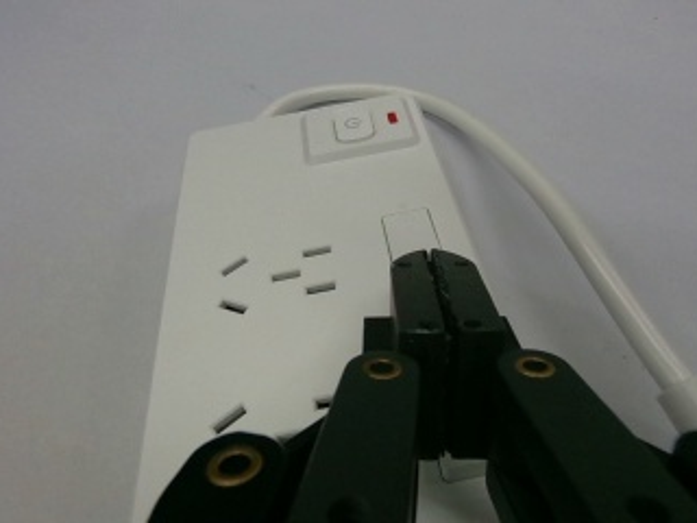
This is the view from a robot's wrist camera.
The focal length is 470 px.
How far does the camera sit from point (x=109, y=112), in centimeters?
24.2
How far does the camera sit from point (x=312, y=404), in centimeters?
10.0
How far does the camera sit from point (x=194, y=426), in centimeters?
10.2
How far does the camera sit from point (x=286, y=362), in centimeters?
11.1
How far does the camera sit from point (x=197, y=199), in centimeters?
15.4
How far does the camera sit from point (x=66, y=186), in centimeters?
20.9
